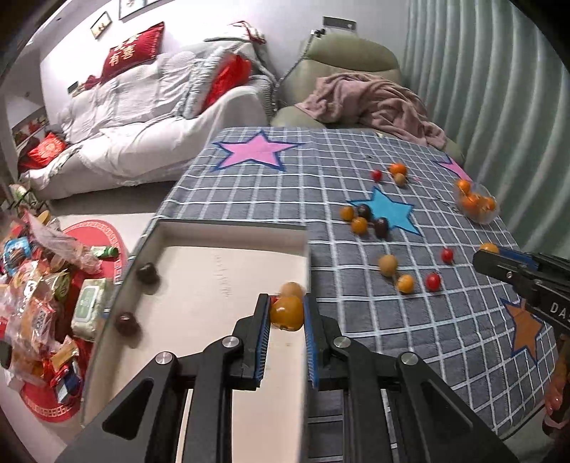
Seen from the camera, point x=223, y=126 lies at a depth of 84 cm.
In the depth comparison of point x=144, y=152 and point x=290, y=191, the closer one is point x=290, y=191.
The estimated depth of point x=422, y=282 from the camera is 25 cm.
